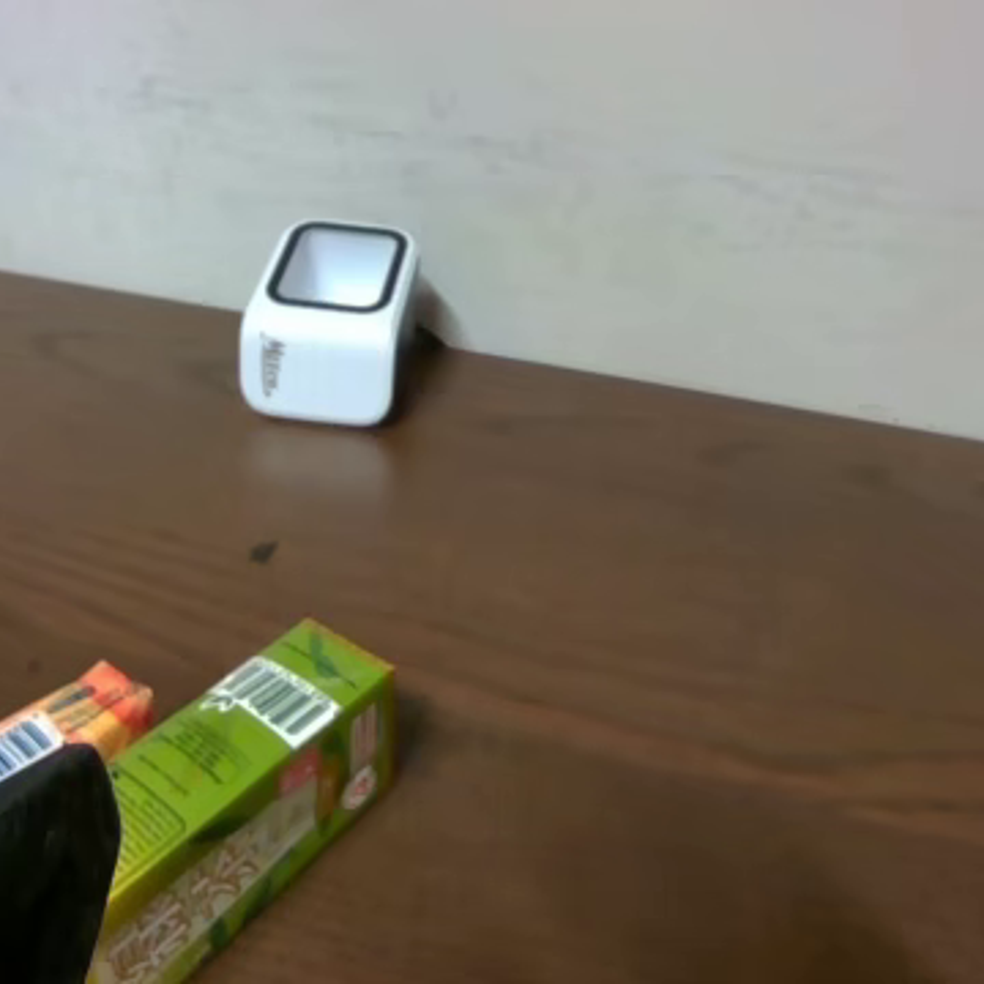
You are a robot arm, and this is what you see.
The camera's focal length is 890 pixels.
<question>If you covered the left half of this photo with your hand, would most of the barcode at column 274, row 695 still be visible?</question>
<answer>No</answer>
<question>Is it true or false that the barcode lies on the side of the orange packet at column 94, row 712 opposite the left?</question>
<answer>True</answer>
<question>Relative to the green box at column 252, row 777, is the camera's pointing error a leftward one?</question>
<answer>No</answer>
<question>Sliding the green box at column 252, row 777 straight sideways out of the frame, which way is the shorter trip, left or right?</question>
<answer>Left</answer>
